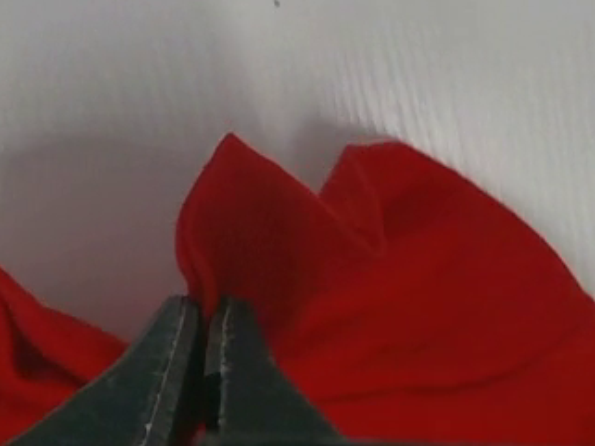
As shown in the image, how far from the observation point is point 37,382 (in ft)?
0.722

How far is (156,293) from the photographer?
0.741 feet

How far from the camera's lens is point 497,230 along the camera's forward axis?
0.222 metres

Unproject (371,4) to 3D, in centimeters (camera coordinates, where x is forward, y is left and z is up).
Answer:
(21.4, -1.9, 5.8)

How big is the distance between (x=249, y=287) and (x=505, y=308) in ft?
0.325

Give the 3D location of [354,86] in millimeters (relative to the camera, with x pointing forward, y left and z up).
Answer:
(218, -15, 37)

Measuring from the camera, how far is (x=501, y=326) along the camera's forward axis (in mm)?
225

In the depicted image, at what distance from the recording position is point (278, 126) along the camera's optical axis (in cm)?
21.9

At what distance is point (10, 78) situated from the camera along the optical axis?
212mm

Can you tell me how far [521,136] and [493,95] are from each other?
0.014 m

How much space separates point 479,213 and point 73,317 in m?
0.117

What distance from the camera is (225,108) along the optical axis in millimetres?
217

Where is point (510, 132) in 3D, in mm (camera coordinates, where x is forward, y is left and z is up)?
(223, -57, 25)

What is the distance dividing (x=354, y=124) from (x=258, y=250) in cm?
7.8

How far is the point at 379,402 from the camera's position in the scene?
23.0 cm

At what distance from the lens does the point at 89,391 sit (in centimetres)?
9.6

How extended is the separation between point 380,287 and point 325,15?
7.5 cm
